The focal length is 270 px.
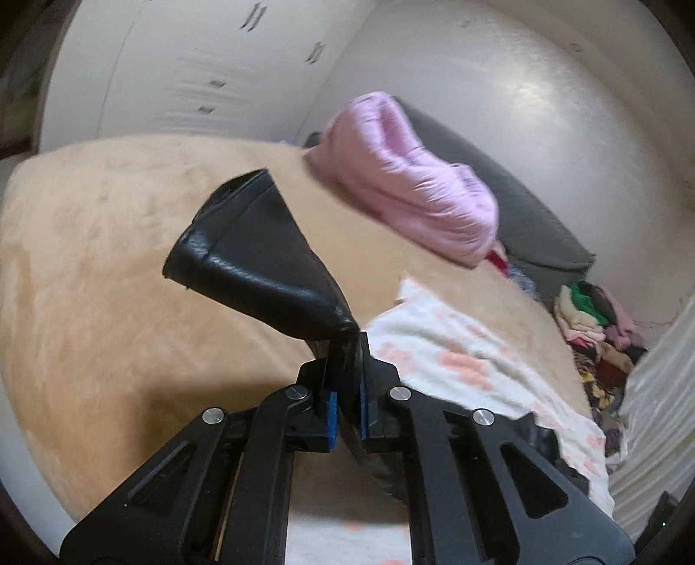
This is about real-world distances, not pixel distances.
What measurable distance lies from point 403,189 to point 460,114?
5.386ft

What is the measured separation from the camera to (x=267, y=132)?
2179 millimetres

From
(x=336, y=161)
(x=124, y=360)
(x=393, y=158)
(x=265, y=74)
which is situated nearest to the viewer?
(x=124, y=360)

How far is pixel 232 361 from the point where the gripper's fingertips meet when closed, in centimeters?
20.0

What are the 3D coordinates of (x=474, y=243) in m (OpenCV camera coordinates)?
(0.512, -0.137, 0.987)

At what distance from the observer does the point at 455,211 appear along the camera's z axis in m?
0.882

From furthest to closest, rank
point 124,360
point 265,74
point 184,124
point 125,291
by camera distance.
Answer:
point 265,74 > point 184,124 > point 125,291 > point 124,360

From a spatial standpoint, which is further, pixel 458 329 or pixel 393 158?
pixel 393 158

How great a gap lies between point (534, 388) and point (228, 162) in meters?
1.087

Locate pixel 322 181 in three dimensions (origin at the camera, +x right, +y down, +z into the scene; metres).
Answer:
(-0.097, -0.367, 0.978)

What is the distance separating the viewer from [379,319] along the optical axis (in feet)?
1.499

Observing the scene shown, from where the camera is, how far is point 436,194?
0.856 m

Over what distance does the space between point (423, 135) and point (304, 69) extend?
1.236 metres

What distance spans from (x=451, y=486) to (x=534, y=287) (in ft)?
7.148

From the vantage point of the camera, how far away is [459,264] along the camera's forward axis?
108.4 centimetres

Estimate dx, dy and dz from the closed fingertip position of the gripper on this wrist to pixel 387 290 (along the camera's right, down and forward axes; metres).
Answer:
(0.086, -0.007, 0.448)

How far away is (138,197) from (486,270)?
149.0cm

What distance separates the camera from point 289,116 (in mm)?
2250

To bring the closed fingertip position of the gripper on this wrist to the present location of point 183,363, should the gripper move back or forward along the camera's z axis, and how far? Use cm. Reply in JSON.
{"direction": "forward", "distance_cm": 10.4}

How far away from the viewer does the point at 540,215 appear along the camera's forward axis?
1.686 meters

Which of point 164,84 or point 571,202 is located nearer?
point 164,84

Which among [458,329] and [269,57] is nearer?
[458,329]

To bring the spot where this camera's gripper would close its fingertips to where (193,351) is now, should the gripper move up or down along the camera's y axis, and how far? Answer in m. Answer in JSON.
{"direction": "down", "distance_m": 0.047}

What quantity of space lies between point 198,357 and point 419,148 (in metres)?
1.106

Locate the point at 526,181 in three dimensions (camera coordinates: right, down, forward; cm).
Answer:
(149.1, -80.2, 177.0)

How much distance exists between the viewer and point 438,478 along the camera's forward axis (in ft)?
0.150

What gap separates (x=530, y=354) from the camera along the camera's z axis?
77.3 centimetres
